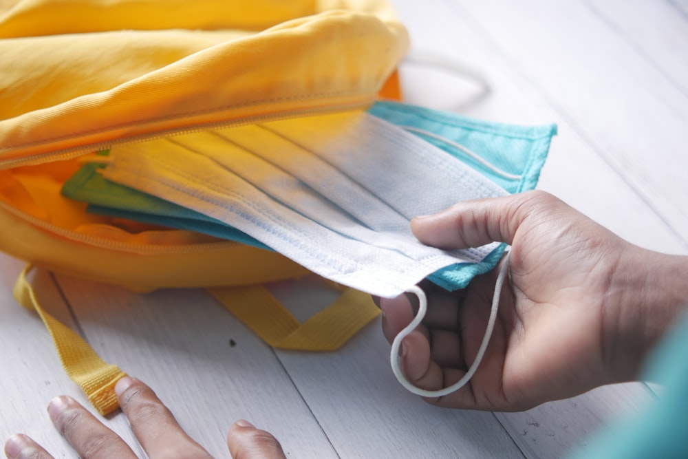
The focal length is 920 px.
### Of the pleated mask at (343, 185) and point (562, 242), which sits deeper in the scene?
Farther: the pleated mask at (343, 185)

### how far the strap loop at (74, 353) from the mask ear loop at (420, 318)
Approximately 7.1 inches.

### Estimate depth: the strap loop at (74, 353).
I'd say 18.2 inches.

